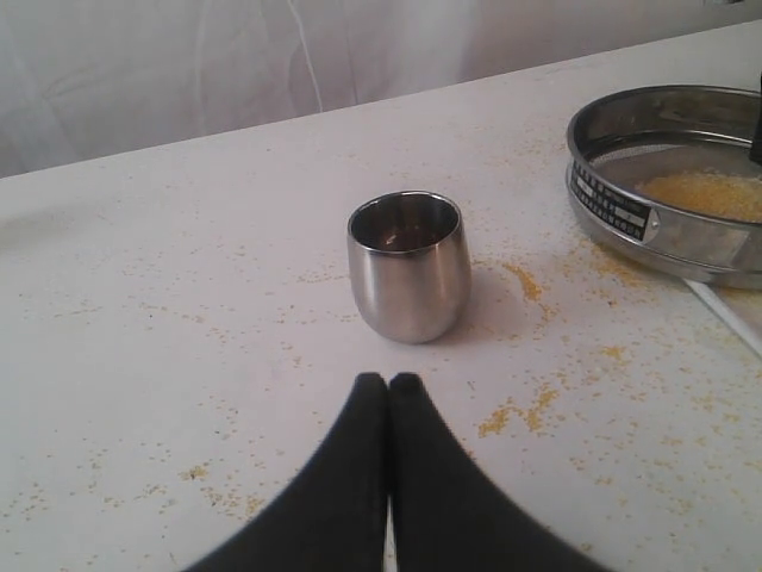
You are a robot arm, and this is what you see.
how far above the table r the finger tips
153 mm.
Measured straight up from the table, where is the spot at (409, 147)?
0 mm.
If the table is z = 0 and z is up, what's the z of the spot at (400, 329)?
20 mm.
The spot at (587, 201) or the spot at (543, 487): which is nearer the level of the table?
The spot at (543, 487).
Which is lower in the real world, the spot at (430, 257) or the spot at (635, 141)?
The spot at (635, 141).
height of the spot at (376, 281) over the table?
55 mm.
